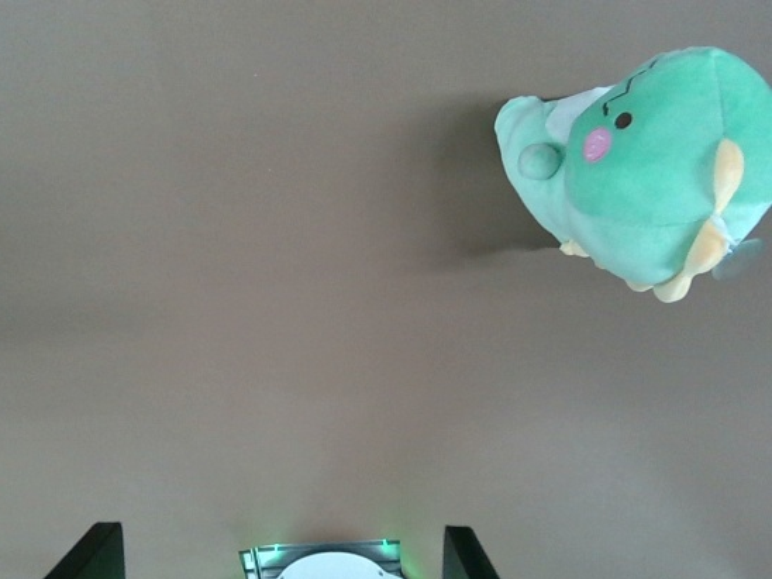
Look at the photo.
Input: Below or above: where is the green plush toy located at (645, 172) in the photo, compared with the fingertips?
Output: above
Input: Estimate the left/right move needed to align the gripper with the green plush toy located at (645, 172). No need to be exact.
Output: 175 mm right
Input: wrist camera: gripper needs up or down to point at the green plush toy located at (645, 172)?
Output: up
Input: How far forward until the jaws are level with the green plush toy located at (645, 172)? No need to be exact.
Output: 126 mm
